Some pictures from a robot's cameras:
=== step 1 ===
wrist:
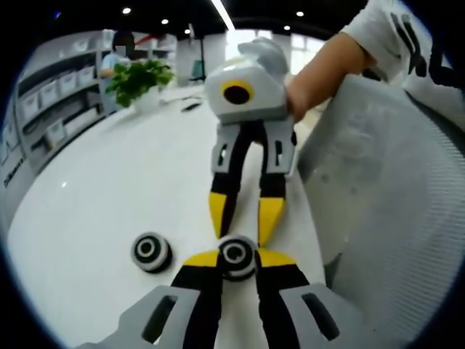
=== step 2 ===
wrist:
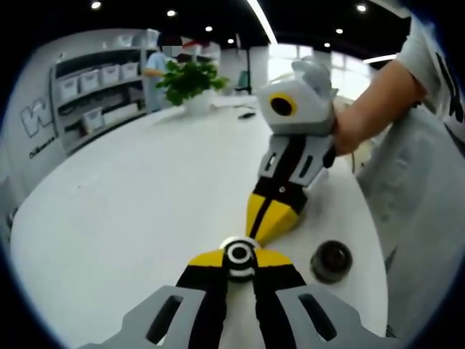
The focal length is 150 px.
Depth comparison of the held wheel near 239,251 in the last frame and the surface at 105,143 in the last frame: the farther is the surface at 105,143 in the last frame.
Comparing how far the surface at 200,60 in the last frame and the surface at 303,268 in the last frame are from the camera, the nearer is the surface at 303,268 in the last frame.
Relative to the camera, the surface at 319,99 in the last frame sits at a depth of 12.0 centimetres.
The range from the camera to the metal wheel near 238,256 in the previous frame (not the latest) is 12.0 centimetres.
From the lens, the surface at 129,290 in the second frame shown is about 9.3 centimetres away.
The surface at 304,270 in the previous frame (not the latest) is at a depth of 12.1 centimetres.
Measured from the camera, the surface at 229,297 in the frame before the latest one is 10.5 centimetres away.
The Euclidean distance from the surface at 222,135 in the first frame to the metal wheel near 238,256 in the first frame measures 12.9 centimetres.
